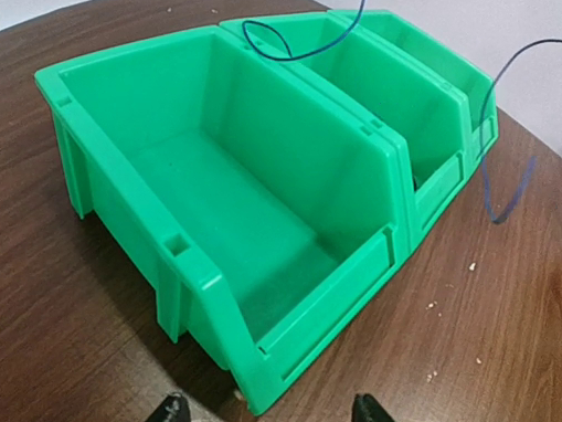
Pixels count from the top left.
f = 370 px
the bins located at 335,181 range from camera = 20.0 cm
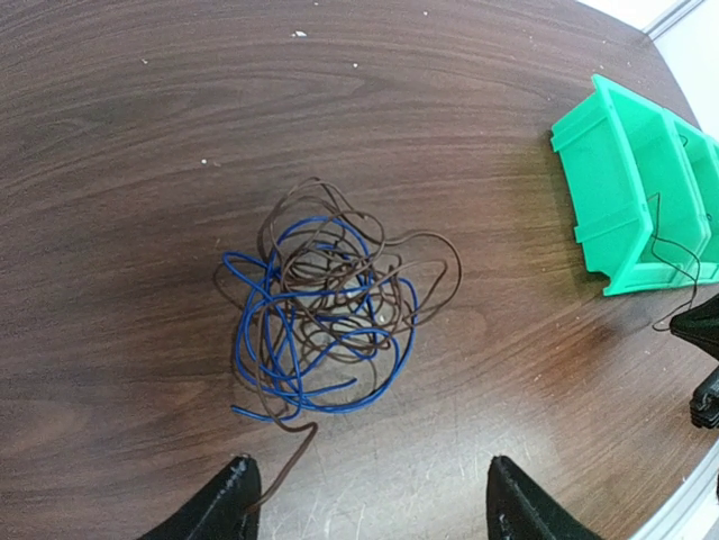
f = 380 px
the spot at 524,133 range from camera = 30.7 cm
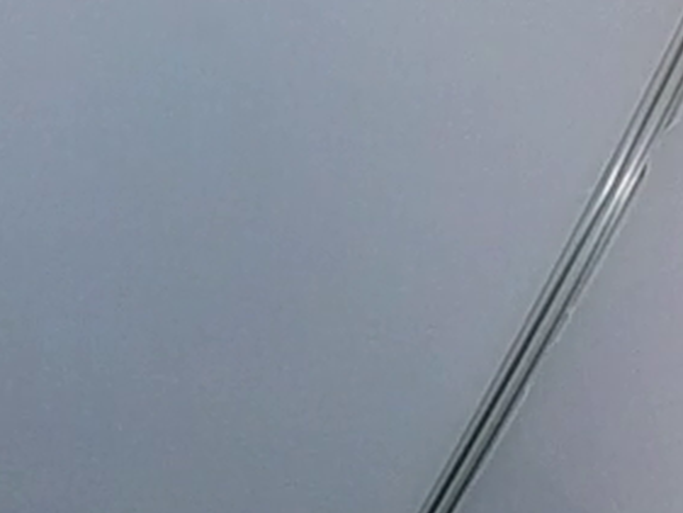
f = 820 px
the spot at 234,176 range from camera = 64.3 cm
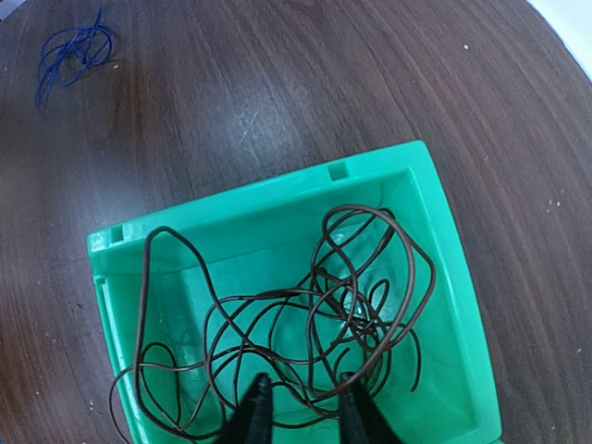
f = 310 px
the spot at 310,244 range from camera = 17.9 cm
